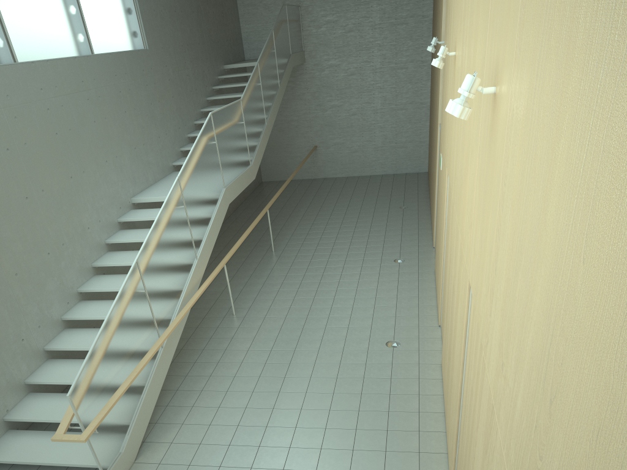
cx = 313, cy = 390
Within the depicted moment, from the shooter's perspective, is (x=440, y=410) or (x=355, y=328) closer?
(x=440, y=410)

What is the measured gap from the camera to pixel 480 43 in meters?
2.96

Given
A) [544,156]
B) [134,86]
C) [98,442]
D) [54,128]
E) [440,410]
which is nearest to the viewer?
[544,156]

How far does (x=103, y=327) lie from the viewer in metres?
4.78

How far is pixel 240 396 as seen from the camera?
6139mm

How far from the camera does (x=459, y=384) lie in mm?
3918

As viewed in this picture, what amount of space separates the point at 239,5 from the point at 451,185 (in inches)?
438

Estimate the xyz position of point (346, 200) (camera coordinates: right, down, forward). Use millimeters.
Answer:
(811, -4627, 12648)

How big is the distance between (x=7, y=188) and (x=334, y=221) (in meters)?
7.03

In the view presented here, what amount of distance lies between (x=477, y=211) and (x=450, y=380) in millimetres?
2111

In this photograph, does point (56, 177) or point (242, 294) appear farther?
point (242, 294)

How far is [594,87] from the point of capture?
106 cm

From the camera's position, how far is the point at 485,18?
2765mm

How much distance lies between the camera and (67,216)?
663 cm

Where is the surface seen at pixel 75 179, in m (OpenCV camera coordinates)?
(-3.10, -2.75, 6.76)

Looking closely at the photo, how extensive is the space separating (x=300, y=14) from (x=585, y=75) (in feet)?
47.1

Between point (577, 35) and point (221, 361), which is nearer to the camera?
point (577, 35)

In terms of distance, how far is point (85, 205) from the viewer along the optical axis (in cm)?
698

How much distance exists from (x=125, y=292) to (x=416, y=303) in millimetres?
4265

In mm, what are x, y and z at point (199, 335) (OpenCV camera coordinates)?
(-1652, -804, 7525)

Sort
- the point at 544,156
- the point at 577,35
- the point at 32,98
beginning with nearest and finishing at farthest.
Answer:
the point at 577,35 → the point at 544,156 → the point at 32,98

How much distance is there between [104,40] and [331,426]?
6515mm

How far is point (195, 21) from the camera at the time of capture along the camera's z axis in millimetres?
10337
